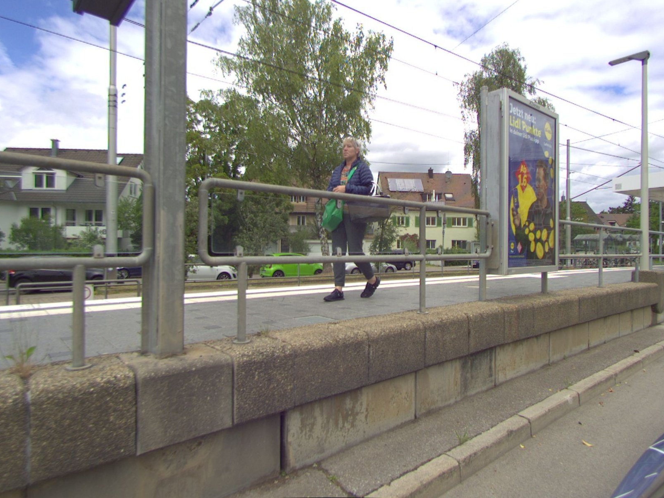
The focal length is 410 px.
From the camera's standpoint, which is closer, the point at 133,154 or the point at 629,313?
the point at 629,313

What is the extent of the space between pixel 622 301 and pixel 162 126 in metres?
6.50

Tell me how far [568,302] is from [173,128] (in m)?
4.54

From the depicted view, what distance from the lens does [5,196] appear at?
34074 mm

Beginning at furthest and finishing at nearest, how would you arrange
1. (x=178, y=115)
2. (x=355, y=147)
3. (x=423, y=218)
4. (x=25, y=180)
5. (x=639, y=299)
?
1. (x=25, y=180)
2. (x=639, y=299)
3. (x=355, y=147)
4. (x=423, y=218)
5. (x=178, y=115)

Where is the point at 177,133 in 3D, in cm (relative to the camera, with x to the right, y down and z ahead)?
(-79, -57, 210)

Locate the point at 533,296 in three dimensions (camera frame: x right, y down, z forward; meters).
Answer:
(2.27, 0.51, 4.63)

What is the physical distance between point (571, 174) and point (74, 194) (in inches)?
1585

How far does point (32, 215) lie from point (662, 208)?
75136 millimetres

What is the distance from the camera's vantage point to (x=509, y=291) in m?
4.98

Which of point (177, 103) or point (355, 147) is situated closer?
point (177, 103)

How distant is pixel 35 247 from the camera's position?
29885 millimetres

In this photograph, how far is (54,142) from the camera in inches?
1570

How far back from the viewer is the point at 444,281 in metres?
6.58

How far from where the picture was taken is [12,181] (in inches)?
1486

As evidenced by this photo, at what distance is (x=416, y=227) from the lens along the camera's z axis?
5230 cm

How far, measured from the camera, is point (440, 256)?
3.57 m

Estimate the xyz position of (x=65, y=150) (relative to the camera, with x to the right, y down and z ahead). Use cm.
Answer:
(-2642, -943, 4081)

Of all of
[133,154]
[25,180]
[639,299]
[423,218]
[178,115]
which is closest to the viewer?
[178,115]

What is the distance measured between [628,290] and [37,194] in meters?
41.3

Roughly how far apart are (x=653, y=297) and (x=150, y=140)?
7.84m

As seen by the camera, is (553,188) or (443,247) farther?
(553,188)

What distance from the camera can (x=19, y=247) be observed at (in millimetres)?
29809
